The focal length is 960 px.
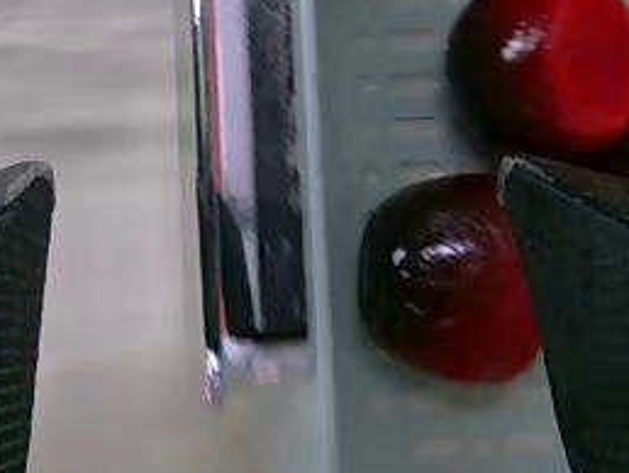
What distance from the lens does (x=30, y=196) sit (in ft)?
0.321

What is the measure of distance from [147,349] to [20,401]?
2.55 inches

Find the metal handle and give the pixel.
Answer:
(249, 169)

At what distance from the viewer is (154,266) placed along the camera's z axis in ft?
0.505

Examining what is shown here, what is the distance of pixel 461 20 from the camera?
0.521 ft

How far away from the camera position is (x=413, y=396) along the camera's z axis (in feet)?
0.530

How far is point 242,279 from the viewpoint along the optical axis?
0.303 feet

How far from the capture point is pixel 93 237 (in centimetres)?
15.3

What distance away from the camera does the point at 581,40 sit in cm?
15.1

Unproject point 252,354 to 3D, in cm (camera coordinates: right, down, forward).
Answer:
(-0.6, 1.1, 9.4)

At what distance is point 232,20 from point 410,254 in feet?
0.215

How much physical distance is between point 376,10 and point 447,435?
7.1 centimetres

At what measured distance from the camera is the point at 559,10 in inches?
5.91

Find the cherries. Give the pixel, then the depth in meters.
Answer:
[552,67], 0.150 meters

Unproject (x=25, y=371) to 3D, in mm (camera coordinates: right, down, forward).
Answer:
(-28, 13, 91)

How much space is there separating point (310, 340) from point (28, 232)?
31mm
